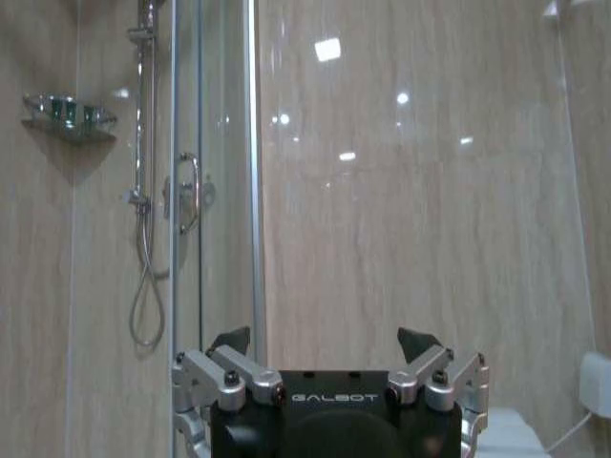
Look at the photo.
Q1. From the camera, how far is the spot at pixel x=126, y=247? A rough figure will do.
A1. Roughly 1.31 meters.

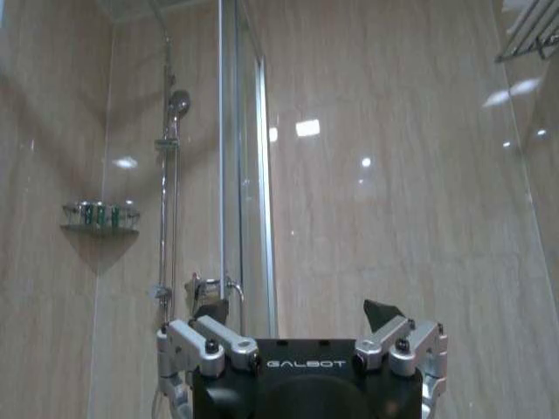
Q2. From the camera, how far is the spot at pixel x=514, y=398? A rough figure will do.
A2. Roughly 1.03 meters.

